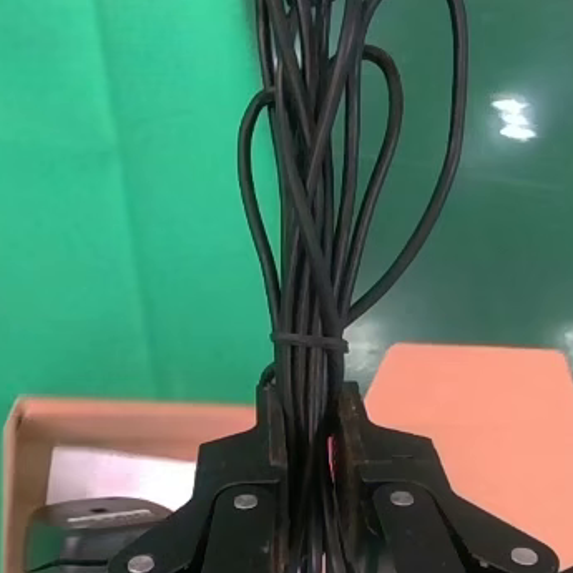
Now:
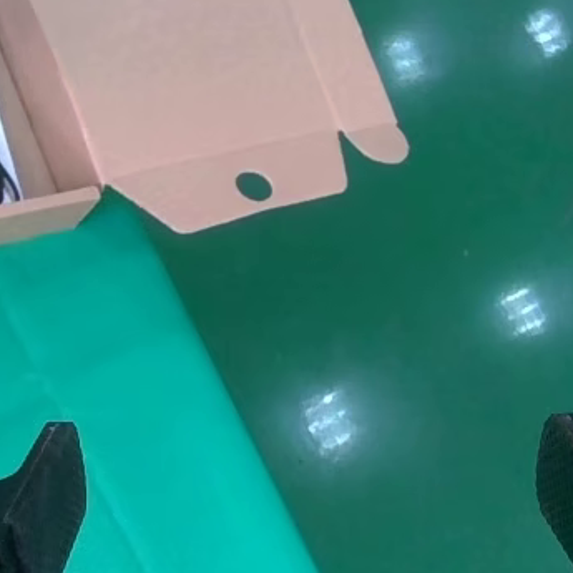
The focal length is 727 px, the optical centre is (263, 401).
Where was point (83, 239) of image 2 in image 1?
out of view
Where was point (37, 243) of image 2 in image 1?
out of view
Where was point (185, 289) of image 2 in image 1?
out of view
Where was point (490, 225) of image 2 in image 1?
out of view
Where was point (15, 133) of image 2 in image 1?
out of view
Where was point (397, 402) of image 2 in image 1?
out of view
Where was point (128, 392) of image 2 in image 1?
out of view
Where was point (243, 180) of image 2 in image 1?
out of view
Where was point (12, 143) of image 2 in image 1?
out of view
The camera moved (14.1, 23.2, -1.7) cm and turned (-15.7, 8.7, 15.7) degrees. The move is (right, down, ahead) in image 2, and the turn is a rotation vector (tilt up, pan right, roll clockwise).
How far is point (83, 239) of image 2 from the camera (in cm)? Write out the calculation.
In image 1: out of view, so can't triangulate
Depth by eye ~ 45.5 cm
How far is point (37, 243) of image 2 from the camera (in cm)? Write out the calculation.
In image 1: out of view, so can't triangulate
Depth by eye ~ 44.0 cm
